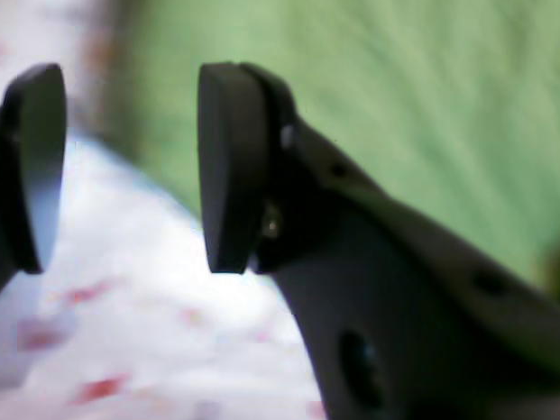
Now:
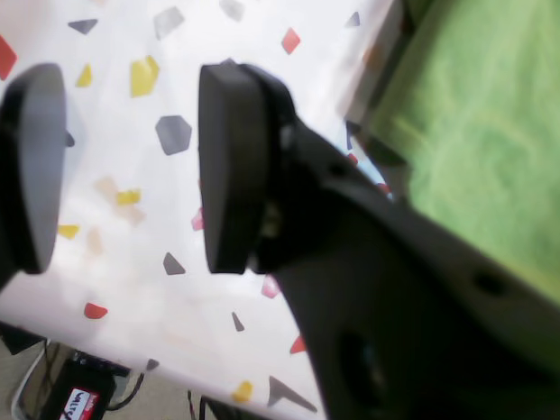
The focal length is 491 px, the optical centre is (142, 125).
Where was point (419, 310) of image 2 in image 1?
on the gripper
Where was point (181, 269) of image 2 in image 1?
out of view
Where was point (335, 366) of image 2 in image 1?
on the gripper
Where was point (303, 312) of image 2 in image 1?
on the gripper
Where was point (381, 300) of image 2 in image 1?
on the gripper
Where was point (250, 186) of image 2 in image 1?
on the gripper
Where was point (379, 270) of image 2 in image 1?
on the gripper
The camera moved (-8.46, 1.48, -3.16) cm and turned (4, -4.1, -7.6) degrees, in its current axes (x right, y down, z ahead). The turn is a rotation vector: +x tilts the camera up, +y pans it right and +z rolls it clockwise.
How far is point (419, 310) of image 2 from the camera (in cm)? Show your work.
Same point in image 1: it moves with the camera, so can't triangulate
Depth ≈ 6.1 cm
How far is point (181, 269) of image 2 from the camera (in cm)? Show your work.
Same point in image 1: out of view, so can't triangulate
Depth ≈ 18.1 cm
